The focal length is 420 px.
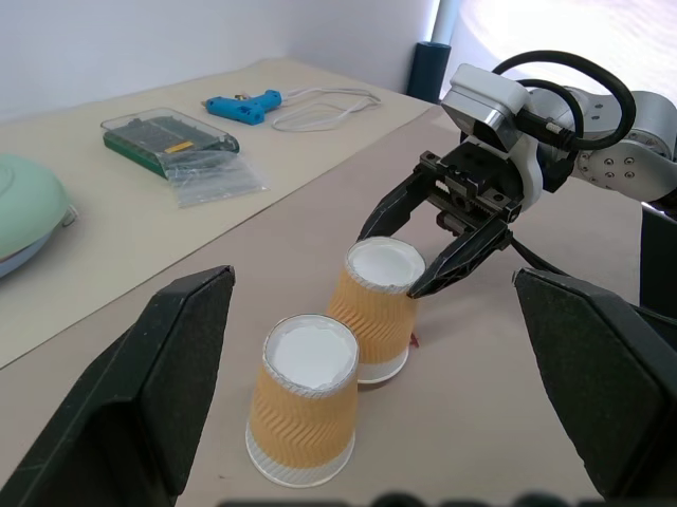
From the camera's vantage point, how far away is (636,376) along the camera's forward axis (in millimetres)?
62

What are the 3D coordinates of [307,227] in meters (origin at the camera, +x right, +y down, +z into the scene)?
(-0.034, -0.026, 0.453)

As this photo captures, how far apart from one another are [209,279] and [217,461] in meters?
0.204

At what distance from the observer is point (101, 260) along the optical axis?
0.373 metres

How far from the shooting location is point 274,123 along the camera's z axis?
684 millimetres

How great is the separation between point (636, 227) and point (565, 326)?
0.581 metres

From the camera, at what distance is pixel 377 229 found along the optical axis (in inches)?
12.28

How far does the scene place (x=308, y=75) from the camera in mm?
930

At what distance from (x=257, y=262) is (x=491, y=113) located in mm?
246

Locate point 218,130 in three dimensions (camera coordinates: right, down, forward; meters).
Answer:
(-0.163, -0.165, 0.566)

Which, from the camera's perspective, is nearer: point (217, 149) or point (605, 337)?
point (605, 337)

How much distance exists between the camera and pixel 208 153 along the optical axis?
521 millimetres

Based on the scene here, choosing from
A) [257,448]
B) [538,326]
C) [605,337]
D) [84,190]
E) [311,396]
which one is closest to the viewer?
[605,337]

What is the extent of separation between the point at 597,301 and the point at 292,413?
0.544 ft

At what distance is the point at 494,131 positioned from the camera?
0.796ft

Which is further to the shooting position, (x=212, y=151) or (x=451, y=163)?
(x=212, y=151)

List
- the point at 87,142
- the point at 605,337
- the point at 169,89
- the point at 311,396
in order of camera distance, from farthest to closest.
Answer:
the point at 169,89 → the point at 87,142 → the point at 311,396 → the point at 605,337

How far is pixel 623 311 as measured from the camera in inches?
2.78

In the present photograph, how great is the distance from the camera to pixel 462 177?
284mm

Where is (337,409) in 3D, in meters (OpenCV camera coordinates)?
(0.000, 0.081, 0.212)

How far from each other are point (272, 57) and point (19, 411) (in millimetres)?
909

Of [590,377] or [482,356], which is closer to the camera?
[590,377]

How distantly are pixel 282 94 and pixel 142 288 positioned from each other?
56.1cm
